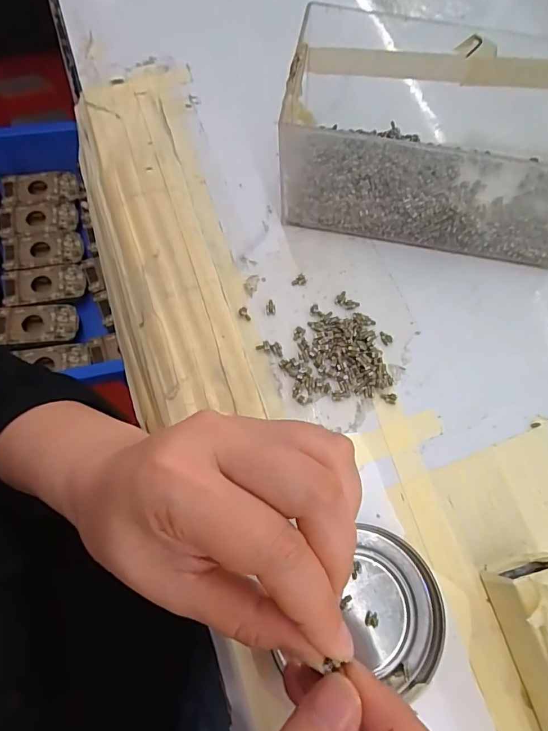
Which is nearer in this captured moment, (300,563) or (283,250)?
(300,563)

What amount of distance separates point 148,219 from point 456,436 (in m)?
0.220

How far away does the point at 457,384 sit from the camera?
9.65 inches

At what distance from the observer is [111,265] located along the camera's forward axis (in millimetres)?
279

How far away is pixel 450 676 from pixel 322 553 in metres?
0.124

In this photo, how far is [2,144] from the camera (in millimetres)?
626

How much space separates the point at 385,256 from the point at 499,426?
0.122 m

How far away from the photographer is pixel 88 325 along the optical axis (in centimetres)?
56.9

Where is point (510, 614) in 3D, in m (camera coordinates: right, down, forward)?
(0.105, 0.110, 0.184)

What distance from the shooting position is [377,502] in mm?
221

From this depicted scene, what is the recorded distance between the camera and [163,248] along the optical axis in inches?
10.72

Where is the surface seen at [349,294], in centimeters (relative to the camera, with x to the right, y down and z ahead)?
(4.6, -4.1, 26.6)

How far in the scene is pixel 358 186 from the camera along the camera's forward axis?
27.1cm

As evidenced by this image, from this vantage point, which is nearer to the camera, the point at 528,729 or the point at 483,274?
the point at 528,729

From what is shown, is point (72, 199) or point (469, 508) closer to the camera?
point (469, 508)

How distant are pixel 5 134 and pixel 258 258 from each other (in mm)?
540

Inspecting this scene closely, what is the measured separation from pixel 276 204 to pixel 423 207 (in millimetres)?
91

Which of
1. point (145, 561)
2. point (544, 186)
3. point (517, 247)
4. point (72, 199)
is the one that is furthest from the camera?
point (72, 199)

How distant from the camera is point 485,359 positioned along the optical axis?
9.91 inches

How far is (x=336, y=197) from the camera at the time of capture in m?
0.275

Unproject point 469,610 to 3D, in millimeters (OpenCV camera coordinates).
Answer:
(94, 118, 201)

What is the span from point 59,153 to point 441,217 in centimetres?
58.5

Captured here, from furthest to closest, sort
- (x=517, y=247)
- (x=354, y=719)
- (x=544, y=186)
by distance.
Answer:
(x=544, y=186) → (x=517, y=247) → (x=354, y=719)
